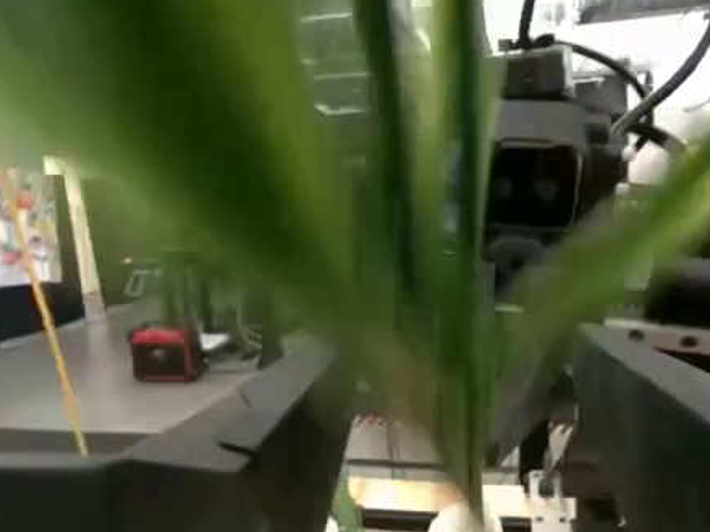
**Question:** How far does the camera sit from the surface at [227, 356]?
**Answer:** approximately 476 centimetres

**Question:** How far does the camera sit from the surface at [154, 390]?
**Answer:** approximately 415 centimetres

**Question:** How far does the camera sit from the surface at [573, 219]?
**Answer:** approximately 21 centimetres

